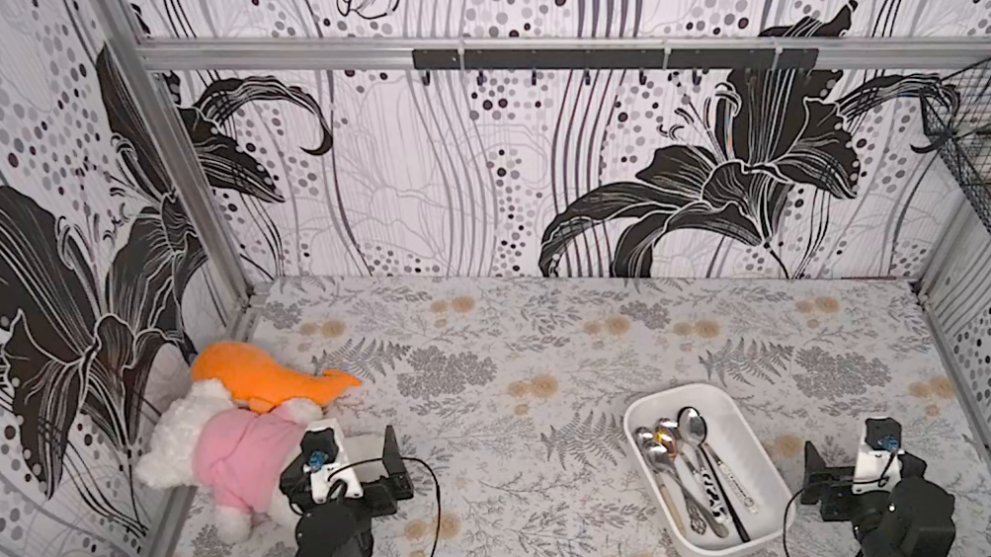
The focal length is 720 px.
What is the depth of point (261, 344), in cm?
118.3
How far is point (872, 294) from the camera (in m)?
1.231
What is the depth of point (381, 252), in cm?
121.9
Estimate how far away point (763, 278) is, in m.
1.266
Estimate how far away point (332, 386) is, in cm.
108.8
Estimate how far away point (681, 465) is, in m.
1.012
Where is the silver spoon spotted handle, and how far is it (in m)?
(710, 494), 0.958 m
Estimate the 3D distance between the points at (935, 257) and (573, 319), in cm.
62.0
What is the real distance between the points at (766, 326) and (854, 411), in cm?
19.3
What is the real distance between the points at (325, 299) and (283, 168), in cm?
23.0
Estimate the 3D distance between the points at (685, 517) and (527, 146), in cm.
57.9
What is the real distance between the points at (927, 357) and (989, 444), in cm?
15.7
